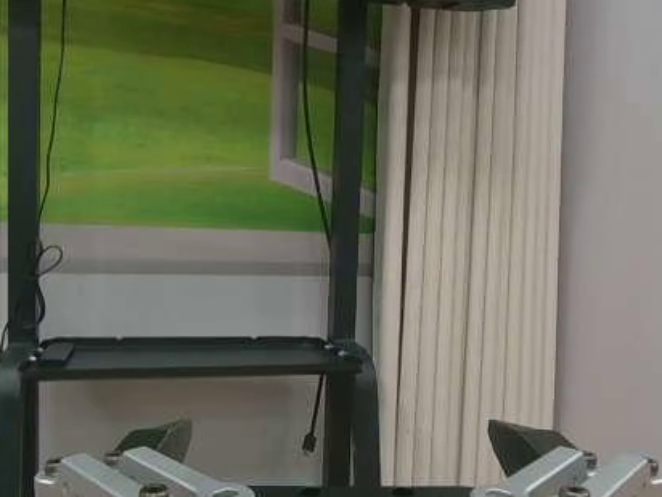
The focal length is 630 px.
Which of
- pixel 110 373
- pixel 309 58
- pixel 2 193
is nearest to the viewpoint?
pixel 110 373

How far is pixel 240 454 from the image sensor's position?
1.148m

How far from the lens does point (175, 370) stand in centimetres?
81.3

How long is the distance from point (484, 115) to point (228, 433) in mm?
743

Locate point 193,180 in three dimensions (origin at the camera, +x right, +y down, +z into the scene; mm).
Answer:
(-243, -118, 1106)

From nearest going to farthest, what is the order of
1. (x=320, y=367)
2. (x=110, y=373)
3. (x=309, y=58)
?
(x=110, y=373) < (x=320, y=367) < (x=309, y=58)

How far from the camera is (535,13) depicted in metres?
1.169

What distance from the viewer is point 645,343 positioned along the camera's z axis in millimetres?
1042

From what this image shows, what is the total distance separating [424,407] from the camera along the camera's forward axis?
1.107m

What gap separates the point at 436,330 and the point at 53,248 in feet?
2.204

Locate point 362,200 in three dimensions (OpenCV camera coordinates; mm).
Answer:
(59, -91, 1208)

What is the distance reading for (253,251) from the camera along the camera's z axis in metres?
1.146

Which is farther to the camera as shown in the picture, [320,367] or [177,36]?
[177,36]

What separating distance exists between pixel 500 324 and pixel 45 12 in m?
0.937

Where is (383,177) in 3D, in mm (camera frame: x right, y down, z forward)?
(93, -125, 1138)

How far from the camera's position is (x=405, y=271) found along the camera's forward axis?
1118 millimetres

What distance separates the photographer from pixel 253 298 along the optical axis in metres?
1.150

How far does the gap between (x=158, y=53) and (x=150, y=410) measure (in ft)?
2.042

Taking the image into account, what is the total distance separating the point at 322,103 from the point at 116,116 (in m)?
0.369

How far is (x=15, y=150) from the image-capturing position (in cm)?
90.3

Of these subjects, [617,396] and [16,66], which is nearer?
[16,66]

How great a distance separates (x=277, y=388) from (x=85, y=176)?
510 mm

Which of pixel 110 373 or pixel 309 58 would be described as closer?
pixel 110 373
